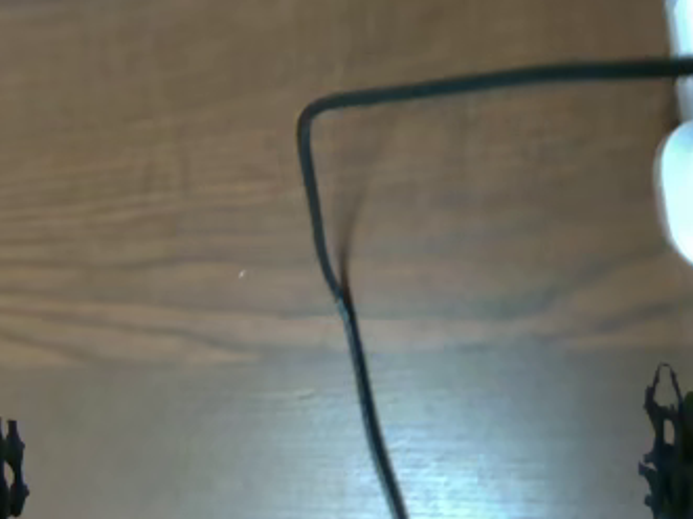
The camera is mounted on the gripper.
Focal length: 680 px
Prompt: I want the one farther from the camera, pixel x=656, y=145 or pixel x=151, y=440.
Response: pixel x=151, y=440

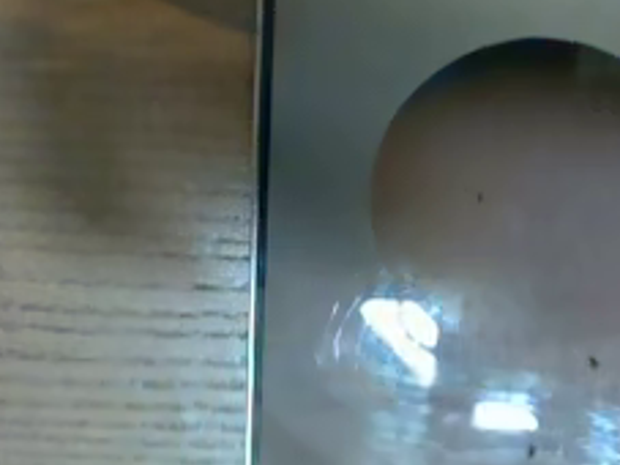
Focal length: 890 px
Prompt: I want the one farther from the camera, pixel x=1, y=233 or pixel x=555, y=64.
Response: pixel x=1, y=233

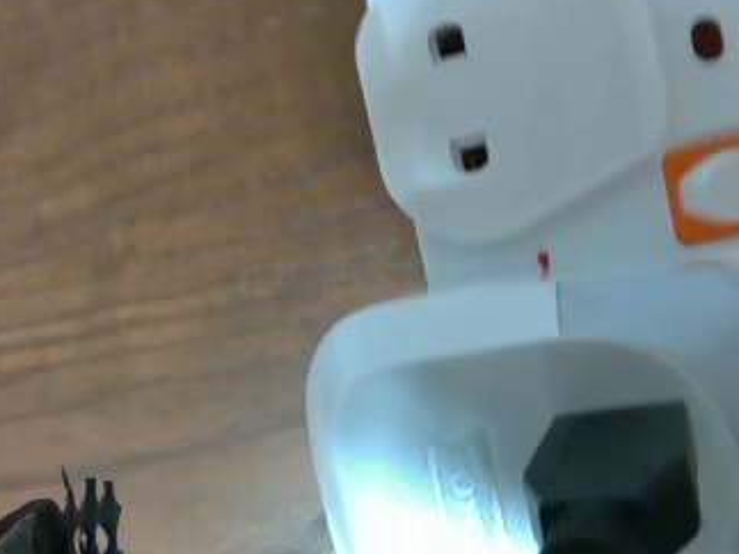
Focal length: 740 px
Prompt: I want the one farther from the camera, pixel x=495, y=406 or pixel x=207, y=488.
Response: pixel x=207, y=488

